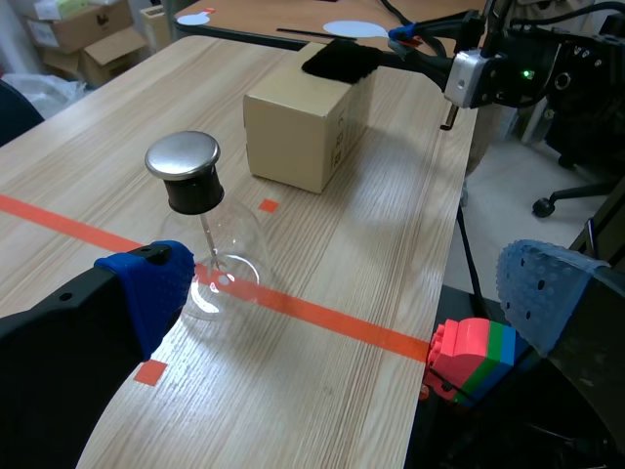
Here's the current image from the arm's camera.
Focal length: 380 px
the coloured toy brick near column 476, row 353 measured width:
0.058m.
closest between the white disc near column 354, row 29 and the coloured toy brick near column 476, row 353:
The coloured toy brick.
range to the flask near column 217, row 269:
0.313m.
